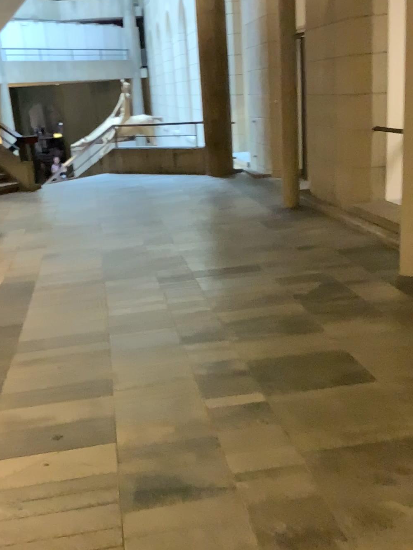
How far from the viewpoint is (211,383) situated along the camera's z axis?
3.50 m

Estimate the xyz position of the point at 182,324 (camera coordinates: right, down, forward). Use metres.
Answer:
(-0.16, 0.33, 4.39)

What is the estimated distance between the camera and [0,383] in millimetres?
3706

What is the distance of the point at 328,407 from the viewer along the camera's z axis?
10.3 feet

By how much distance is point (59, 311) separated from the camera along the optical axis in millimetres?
4836

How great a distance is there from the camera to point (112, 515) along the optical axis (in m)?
2.45

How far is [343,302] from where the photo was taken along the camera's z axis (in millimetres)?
4606

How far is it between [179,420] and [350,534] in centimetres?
109

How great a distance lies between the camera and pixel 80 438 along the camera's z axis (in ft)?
9.92

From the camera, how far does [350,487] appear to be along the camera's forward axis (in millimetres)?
2513

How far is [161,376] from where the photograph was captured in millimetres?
3627

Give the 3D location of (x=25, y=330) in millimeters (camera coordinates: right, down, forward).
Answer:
(-1249, 384, 4531)

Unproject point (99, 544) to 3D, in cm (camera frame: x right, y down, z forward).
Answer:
(-37, 94, 230)

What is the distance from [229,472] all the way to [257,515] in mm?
307
